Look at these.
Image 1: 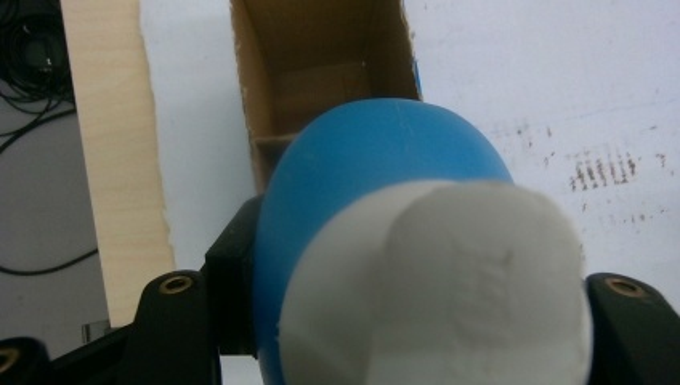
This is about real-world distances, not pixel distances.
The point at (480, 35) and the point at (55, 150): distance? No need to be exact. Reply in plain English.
Measured in 3D, the distance from the point at (480, 35) to the point at (55, 150) is 117 centimeters.

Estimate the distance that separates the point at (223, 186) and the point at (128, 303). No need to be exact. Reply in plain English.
The distance separating the point at (223, 186) and the point at (128, 303) is roughly 15 centimeters.

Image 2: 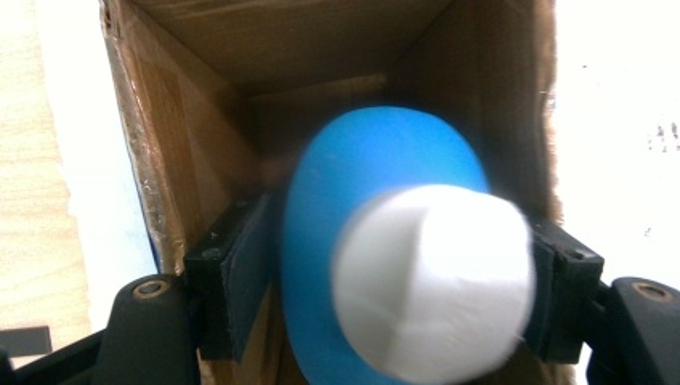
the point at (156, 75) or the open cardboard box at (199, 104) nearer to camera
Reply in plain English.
The point at (156, 75) and the open cardboard box at (199, 104) differ in depth, and the closer of them is the point at (156, 75).

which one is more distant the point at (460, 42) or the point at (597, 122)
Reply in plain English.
Between the point at (597, 122) and the point at (460, 42), the one that lies farther from the camera is the point at (597, 122).

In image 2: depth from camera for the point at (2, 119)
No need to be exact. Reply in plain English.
Along the camera's viewing axis, the point at (2, 119) is 23 centimeters out.

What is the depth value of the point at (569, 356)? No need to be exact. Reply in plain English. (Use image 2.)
The point at (569, 356) sits 7 centimeters from the camera.

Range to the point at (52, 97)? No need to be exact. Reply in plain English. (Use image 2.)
The camera is separated from the point at (52, 97) by 23 centimeters.

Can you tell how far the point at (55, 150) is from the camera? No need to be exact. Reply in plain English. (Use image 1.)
The distance between the lens and the point at (55, 150) is 101 centimeters.

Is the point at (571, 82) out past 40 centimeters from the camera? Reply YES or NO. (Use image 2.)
NO

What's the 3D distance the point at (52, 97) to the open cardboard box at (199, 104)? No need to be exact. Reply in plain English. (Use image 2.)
The straight-line distance between the point at (52, 97) and the open cardboard box at (199, 104) is 17 centimeters.

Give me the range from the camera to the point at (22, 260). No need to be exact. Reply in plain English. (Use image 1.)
Measured from the camera, the point at (22, 260) is 100 centimeters away.

